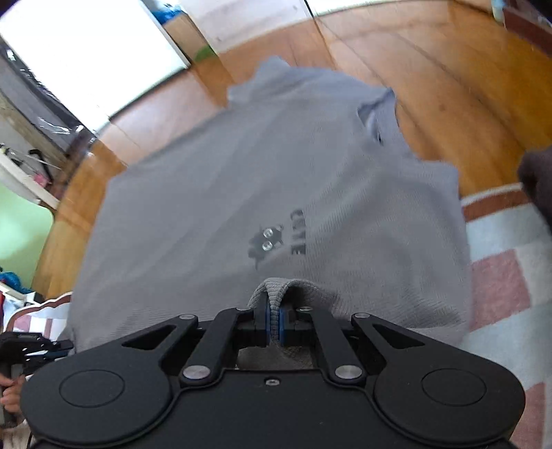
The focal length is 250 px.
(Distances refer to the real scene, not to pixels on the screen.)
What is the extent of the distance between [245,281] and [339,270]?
9.5 cm

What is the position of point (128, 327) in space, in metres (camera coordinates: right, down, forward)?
(-0.187, 0.118, 0.292)

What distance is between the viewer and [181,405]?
4.5 cm

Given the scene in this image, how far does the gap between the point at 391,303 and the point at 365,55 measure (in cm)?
51.1

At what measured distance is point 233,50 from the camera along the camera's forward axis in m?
0.846

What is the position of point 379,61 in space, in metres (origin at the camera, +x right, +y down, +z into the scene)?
(0.218, -0.350, 0.381)

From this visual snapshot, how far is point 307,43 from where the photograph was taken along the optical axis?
57.1cm

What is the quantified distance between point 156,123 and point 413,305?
0.828m

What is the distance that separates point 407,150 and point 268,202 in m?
0.175

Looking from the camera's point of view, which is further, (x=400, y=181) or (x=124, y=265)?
(x=124, y=265)

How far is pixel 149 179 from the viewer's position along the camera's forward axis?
0.483m

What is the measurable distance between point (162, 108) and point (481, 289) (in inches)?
38.72

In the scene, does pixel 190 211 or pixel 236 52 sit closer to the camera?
pixel 190 211

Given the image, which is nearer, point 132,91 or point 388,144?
point 388,144

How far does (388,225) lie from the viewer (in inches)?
8.33

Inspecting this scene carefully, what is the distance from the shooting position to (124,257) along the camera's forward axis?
378 mm

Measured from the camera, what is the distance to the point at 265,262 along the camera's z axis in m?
0.253

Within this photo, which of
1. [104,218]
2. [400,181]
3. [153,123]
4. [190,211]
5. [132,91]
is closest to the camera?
[400,181]

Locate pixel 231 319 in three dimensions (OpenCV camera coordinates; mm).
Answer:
(-14, 29, 90)

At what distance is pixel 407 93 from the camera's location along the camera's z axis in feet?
0.998

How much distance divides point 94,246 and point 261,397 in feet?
1.791

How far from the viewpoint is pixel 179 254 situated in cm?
32.0

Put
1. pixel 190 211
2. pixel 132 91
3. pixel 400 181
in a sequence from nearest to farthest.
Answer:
pixel 400 181, pixel 190 211, pixel 132 91
